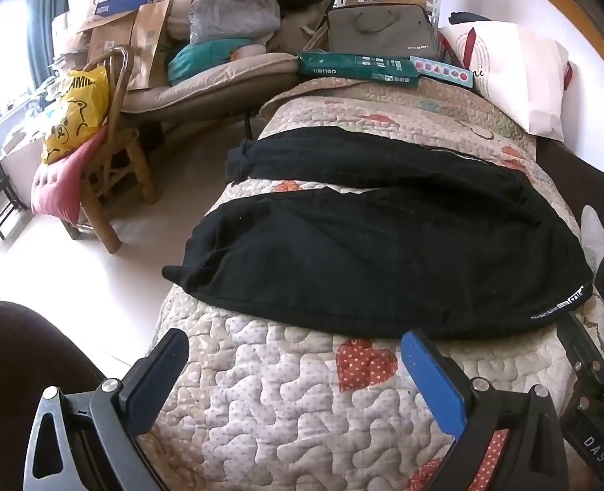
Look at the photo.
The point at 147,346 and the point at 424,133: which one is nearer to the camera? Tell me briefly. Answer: The point at 424,133, by the look of it.
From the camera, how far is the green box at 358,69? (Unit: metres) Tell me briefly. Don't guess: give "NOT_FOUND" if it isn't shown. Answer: The green box at 358,69 sits about 0.529 metres away.
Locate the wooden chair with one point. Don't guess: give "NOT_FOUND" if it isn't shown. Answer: 105,185
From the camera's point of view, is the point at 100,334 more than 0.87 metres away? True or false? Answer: False
